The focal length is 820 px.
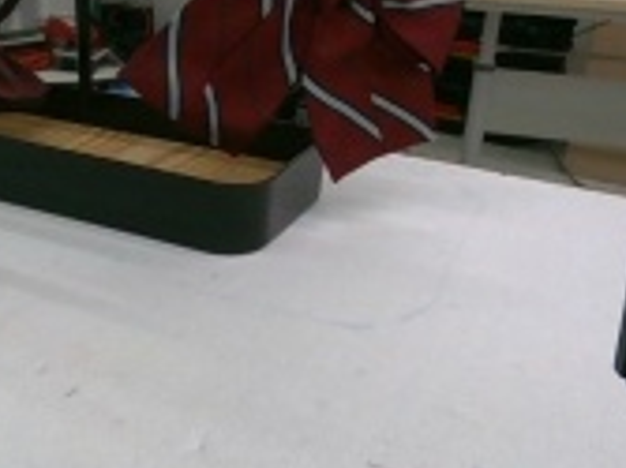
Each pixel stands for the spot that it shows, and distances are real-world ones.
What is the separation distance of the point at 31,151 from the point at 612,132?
5.786 feet

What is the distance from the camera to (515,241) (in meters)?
0.364

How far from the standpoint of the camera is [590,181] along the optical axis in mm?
2606

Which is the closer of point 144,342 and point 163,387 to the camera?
point 163,387

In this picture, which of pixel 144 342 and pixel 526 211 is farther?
pixel 526 211

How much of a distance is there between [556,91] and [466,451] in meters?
1.755

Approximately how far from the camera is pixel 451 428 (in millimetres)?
232

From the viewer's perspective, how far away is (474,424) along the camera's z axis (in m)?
0.235

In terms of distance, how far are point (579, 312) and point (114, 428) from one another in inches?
6.91

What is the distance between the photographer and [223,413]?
22.6cm

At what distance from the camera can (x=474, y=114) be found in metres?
1.906

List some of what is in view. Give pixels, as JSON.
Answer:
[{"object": "striped bow tie", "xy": [313, 1]}]

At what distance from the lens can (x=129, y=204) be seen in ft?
1.070

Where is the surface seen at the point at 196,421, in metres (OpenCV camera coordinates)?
(-0.032, 0.051, 0.222)

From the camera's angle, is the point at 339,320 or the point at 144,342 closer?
the point at 144,342

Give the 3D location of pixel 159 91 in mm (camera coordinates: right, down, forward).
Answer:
(-63, -59, 329)

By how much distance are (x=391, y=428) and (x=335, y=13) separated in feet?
0.577

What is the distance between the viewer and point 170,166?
388 mm
